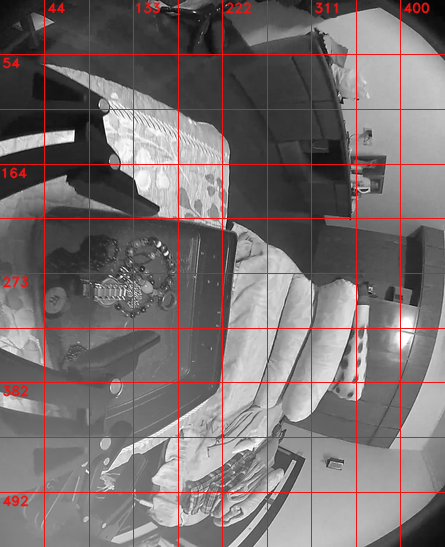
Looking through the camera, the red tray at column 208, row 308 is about 30.1 centimeters away.
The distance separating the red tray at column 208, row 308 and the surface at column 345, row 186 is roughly 209.5 centimeters.
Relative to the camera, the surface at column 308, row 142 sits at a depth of 134.7 centimeters.
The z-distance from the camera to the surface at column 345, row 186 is 163.9 centimeters.
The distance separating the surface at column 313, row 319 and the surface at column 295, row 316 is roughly 8.6 centimeters.
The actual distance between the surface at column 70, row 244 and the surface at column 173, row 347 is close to 21.0 centimeters.
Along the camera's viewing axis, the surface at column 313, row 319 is 78.8 centimeters out.
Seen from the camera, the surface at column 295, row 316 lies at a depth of 79.6 centimeters.
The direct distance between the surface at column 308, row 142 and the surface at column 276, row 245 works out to 98.1 centimeters.
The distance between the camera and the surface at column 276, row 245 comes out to 183.2 centimeters.
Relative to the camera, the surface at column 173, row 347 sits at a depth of 30.2 centimeters.
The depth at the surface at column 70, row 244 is 16.3 centimeters.
